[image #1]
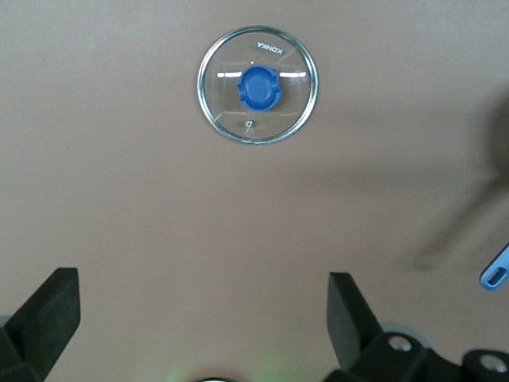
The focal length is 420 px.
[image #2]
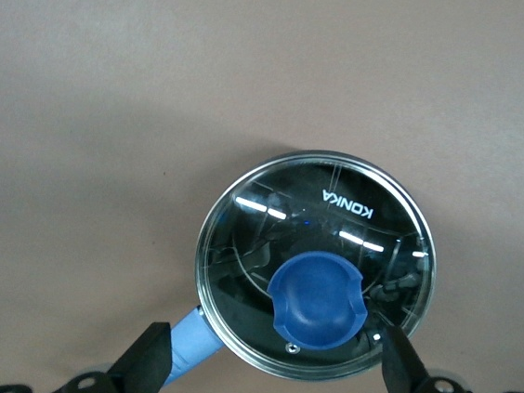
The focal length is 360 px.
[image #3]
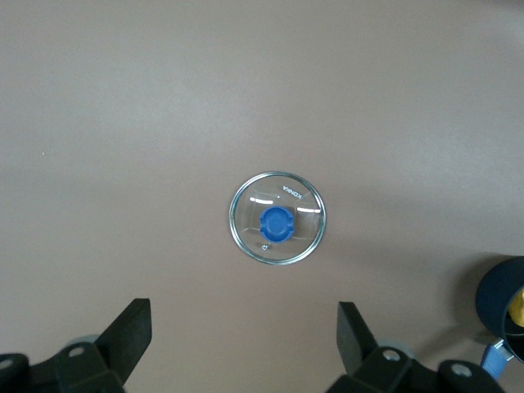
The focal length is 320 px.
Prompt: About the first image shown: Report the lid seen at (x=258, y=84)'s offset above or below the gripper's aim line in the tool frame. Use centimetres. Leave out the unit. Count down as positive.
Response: -9.6

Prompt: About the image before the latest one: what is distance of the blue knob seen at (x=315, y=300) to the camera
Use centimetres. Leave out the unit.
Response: 21.2

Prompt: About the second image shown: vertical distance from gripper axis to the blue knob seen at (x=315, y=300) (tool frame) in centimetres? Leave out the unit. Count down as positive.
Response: -0.5

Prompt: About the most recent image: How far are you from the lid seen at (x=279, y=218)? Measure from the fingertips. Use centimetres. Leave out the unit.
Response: 36.2

